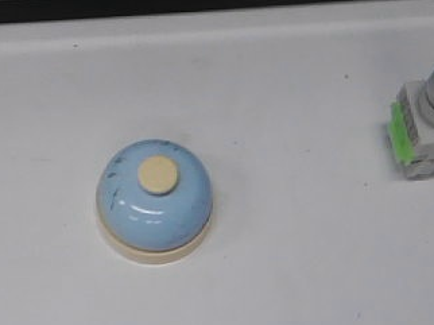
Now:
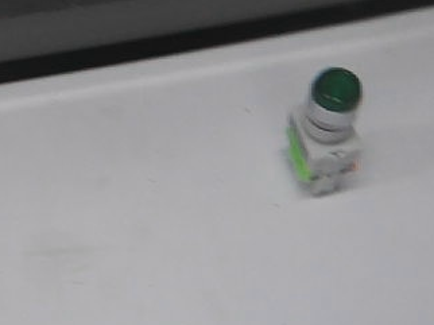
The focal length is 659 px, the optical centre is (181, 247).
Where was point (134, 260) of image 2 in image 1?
[213, 227]
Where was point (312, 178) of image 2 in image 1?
[413, 162]
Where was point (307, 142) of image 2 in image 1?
[419, 124]
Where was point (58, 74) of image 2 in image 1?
[150, 15]
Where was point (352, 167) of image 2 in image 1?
out of view
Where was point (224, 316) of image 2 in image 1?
[302, 298]
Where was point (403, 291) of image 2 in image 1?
out of view
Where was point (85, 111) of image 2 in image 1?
[175, 59]
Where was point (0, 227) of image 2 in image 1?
[78, 175]
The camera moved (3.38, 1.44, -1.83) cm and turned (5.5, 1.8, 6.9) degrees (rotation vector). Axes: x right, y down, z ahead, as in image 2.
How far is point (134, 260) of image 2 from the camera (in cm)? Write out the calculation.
In image 1: (213, 227)
Lens distortion: small
Without the rotation = (213, 227) rotated by (-5.5, -1.8, -6.9) degrees = (194, 288)
Disparity in x = 194 − 134 = 60 px
Pixels from centre = 194 − 181 = 13 px
Depth = (focal length × move right − pixels from centre × move ahead) ÷ disparity = (659 × 3.38 − 13 × (-1.83)) ÷ 60 = (2227.42 − (-23.79)) ÷ 60 = 2251.21 ÷ 60 = 37.5 cm
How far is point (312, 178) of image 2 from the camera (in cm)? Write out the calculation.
In image 1: (413, 162)
Lens distortion: small
Without the rotation = (413, 162) rotated by (-5.5, -1.8, -6.9) degrees = (380, 201)
Disparity in x = 380 − 312 = 68 px
Pixels from centre = 380 − 181 = 199 px
Depth = (focal length × move right − pixels from centre × move ahead) ÷ disparity = (659 × 3.38 − 199 × (-1.83)) ÷ 68 = (2227.42 − (-364.17)) ÷ 68 = 2591.59 ÷ 68 = 38.1 cm
